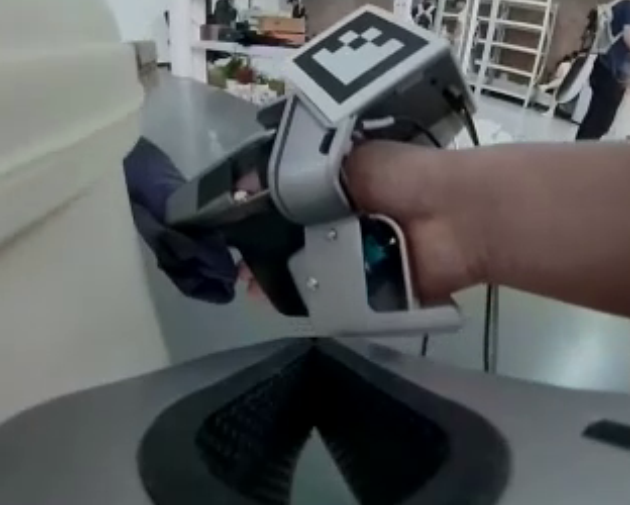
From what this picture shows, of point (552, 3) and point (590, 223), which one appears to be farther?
point (552, 3)

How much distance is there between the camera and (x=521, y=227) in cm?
10.8

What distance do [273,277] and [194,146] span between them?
999 millimetres

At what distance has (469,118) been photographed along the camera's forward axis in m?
0.15

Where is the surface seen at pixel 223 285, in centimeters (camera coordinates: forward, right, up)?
(19.6, -5.9, -2.3)

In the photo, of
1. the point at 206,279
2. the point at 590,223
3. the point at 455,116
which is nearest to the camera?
the point at 590,223

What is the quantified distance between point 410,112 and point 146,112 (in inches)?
63.52

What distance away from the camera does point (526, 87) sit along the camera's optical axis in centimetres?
431.6

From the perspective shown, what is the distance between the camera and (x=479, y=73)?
15.055 feet

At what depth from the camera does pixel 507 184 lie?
107 mm

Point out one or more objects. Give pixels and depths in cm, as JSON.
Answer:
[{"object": "cloth", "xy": [174, 245], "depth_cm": 17.6}]

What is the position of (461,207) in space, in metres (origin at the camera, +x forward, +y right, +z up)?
(0.117, 0.060, 0.017)

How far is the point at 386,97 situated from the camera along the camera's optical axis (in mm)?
112

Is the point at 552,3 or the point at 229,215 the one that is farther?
the point at 552,3

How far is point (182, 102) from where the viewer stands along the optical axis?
148.7cm

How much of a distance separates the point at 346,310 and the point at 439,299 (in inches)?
1.68

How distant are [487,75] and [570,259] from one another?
6.45 m

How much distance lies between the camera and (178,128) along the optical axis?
114.5 cm
